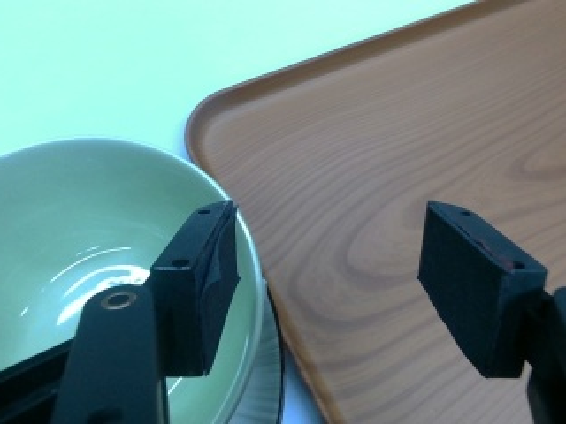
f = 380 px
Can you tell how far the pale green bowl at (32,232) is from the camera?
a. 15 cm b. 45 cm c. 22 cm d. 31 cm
a
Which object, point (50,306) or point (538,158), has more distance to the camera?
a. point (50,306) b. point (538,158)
b
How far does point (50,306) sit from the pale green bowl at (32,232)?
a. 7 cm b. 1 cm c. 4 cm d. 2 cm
c
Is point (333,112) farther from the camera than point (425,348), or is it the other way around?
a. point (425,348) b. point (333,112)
b
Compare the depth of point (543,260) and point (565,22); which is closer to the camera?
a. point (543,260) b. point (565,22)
a
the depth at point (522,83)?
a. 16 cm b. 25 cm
b
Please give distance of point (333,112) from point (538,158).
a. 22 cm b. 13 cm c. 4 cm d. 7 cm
b
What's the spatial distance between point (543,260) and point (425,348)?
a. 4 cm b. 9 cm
b
